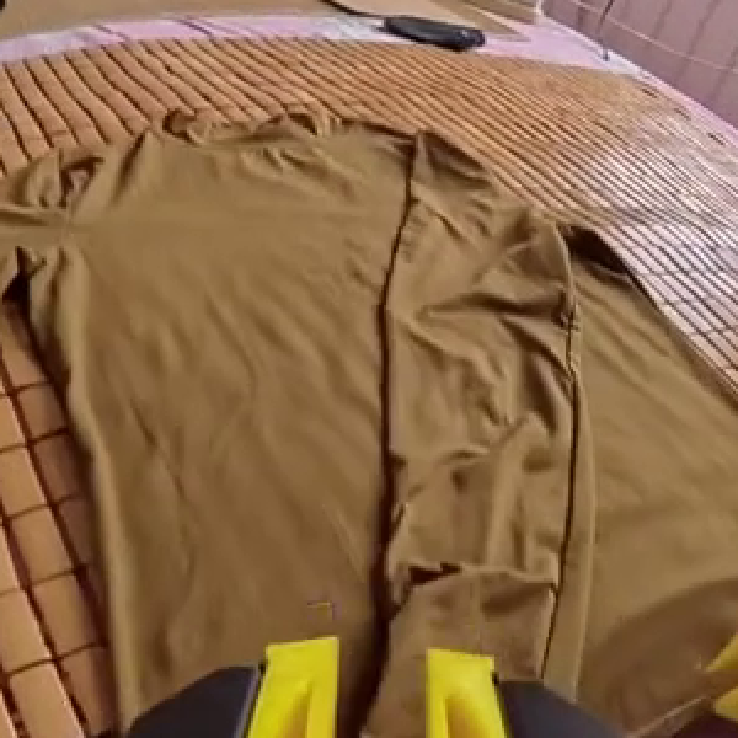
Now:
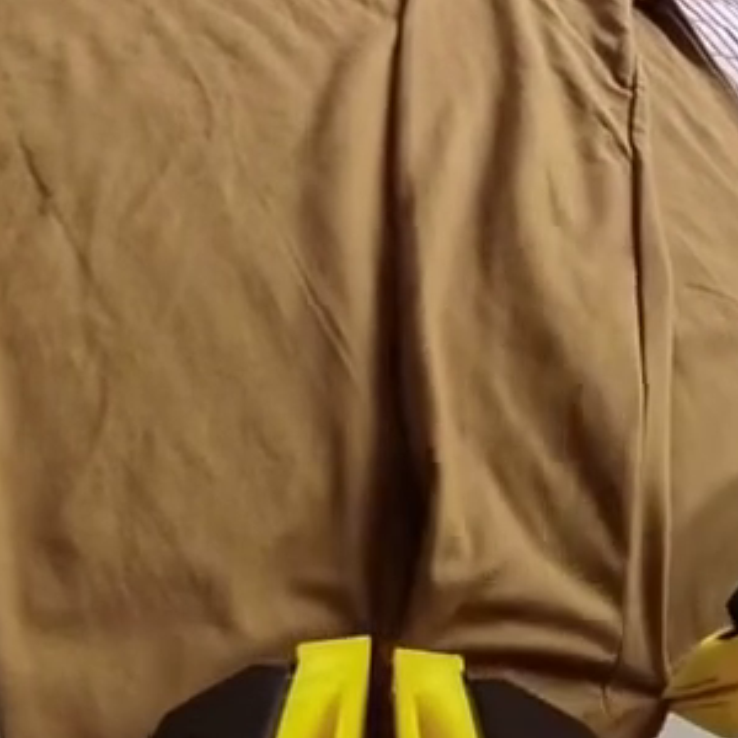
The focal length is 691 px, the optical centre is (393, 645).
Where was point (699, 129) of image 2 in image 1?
[625, 348]
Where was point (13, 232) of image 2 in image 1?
[132, 466]
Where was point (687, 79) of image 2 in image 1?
[616, 307]
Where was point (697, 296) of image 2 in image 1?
[615, 482]
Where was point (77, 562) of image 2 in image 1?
[174, 666]
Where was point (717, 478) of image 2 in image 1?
[628, 612]
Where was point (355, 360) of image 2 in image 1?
[355, 547]
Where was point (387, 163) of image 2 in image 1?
[377, 412]
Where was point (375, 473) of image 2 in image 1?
[368, 617]
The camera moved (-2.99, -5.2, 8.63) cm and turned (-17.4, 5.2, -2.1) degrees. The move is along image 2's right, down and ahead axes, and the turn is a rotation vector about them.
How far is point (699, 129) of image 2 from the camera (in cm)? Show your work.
Match in image 1: (625, 348)
Lens distortion: too large to triangulate
Estimated depth ≈ 28.5 cm
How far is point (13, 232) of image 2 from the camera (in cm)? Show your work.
Match in image 1: (132, 466)
Lens distortion: too large to triangulate
Estimated depth ≈ 16.5 cm
